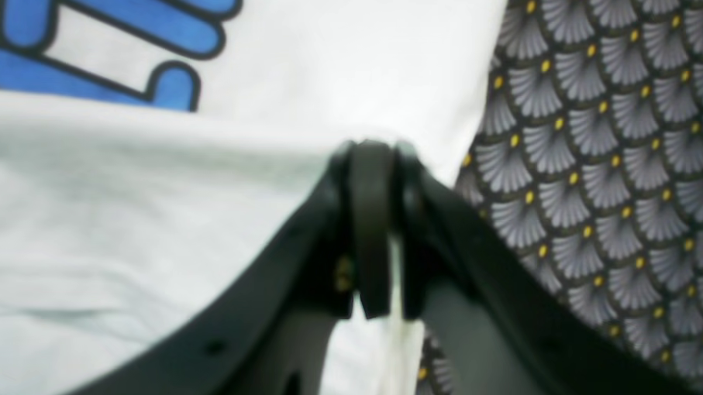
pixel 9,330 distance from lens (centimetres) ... 16.1
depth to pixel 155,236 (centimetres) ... 16.7
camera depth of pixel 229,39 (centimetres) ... 17.4
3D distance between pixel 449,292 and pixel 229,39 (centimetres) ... 14.0
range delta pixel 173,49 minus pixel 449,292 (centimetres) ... 8.9
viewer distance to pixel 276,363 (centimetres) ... 6.6
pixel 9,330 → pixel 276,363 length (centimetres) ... 14.7
